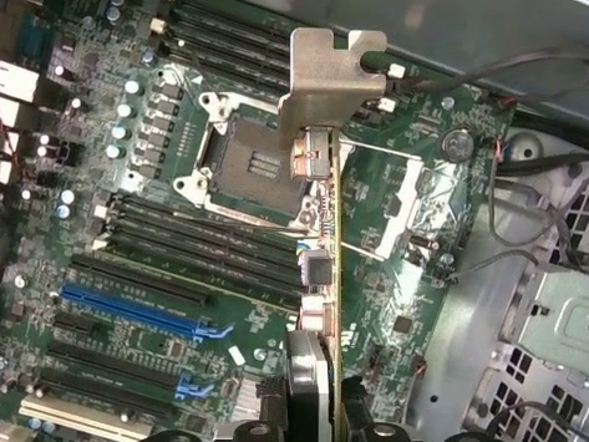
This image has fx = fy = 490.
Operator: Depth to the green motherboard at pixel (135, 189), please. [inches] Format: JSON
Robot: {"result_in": 12.3}
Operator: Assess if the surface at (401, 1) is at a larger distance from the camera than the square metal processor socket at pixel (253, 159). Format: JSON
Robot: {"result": false}
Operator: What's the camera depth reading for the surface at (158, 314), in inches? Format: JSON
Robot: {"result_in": 12.6}
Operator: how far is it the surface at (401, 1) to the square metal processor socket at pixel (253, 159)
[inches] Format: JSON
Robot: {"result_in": 4.9}
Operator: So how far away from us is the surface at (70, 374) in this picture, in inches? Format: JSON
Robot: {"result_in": 12.7}
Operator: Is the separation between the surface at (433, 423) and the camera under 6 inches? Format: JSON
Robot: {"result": false}
